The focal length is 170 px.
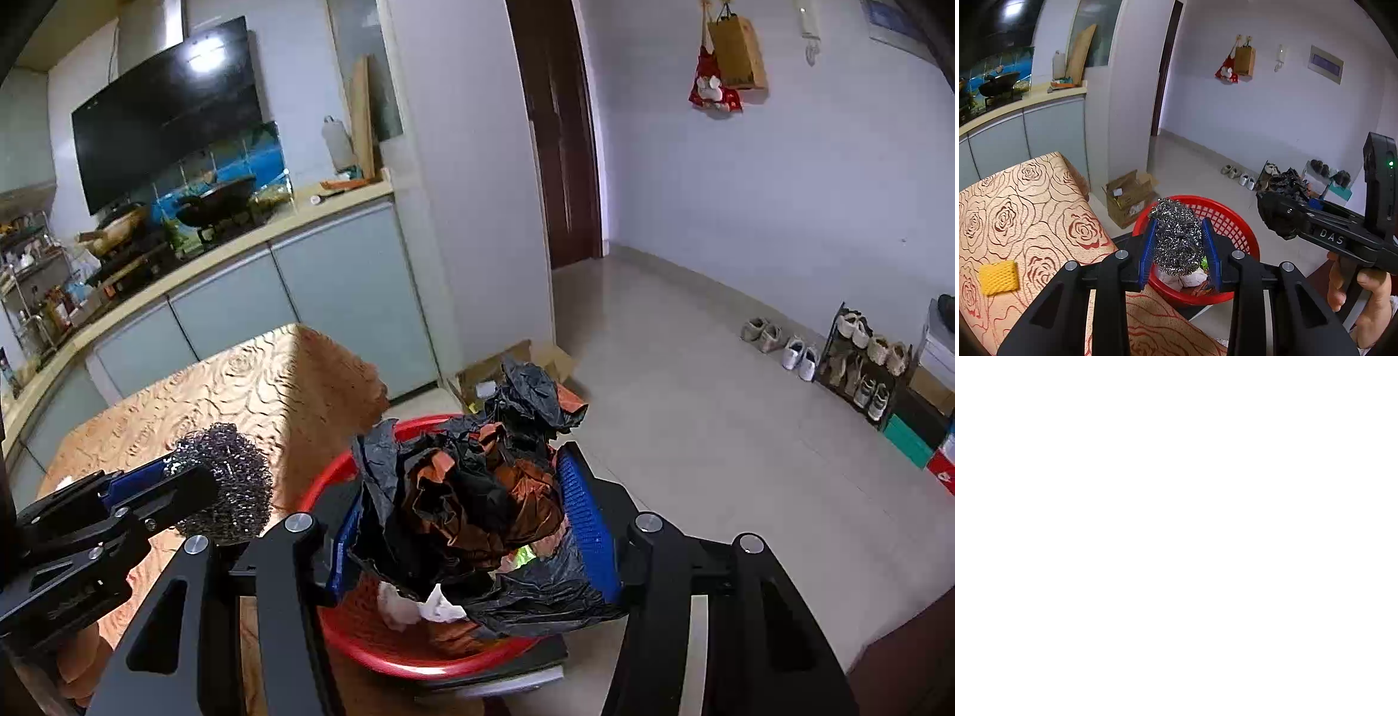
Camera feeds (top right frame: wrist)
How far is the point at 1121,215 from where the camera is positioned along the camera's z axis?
0.941m

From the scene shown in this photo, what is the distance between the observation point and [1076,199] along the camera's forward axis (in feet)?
0.824

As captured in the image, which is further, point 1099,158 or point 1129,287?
point 1099,158

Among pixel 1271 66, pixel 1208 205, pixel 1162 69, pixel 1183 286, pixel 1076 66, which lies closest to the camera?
pixel 1183 286

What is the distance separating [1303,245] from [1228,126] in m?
1.471

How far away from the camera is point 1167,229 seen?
11.2 cm

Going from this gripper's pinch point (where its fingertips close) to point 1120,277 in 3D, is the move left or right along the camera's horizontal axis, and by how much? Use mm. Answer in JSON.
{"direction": "left", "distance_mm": 25}

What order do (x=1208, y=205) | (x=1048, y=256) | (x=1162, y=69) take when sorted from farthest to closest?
(x=1162, y=69), (x=1208, y=205), (x=1048, y=256)

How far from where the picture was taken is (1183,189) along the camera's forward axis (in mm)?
1460

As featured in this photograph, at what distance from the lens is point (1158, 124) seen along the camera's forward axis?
2.318 m

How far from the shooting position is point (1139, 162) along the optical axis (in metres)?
1.085

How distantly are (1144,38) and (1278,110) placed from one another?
4.626ft

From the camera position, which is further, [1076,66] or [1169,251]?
[1076,66]

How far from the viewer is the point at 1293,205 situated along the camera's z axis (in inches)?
5.05

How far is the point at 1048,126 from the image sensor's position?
2.243 feet

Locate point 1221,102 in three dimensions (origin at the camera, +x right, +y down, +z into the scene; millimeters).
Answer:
(487, -901, 1722)

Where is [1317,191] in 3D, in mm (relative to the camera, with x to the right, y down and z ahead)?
(1369, 96, 1243)

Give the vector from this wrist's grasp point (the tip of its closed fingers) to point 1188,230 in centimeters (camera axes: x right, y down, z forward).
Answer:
(0.7, -0.2, -1.9)

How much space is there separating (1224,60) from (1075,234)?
2.002 m

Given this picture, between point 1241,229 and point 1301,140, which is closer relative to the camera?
point 1241,229

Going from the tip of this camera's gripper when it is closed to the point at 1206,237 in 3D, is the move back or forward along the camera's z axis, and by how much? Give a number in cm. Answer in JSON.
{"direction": "back", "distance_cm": 3.3}

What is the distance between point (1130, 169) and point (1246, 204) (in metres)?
1.045

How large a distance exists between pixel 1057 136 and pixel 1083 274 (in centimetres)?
100.5

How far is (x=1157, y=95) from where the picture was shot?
2005mm

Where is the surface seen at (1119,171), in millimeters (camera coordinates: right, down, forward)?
(-357, -66, 982)

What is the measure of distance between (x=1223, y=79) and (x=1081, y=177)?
5.786ft

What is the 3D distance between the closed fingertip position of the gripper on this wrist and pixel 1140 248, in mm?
52
